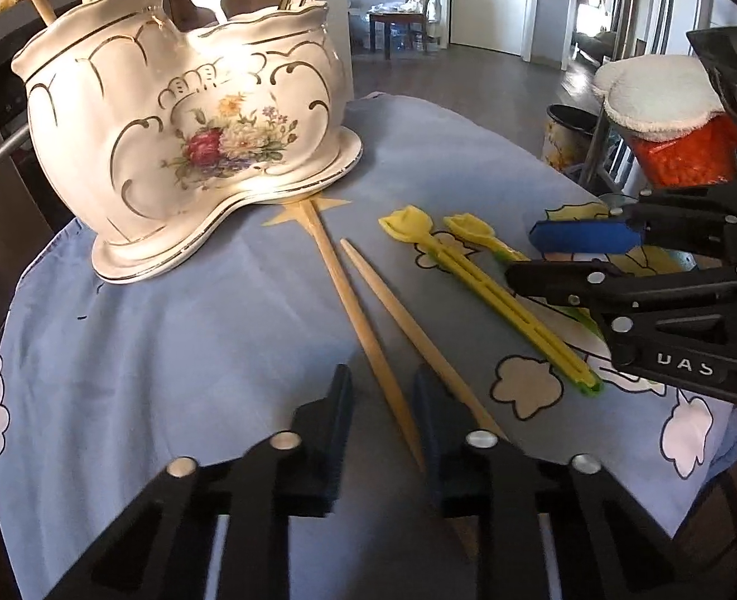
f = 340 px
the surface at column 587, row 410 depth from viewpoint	11.3 centimetres
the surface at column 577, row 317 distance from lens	14.1 centimetres
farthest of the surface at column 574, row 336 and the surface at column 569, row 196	The surface at column 569, row 196
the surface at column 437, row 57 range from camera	234.0 centimetres
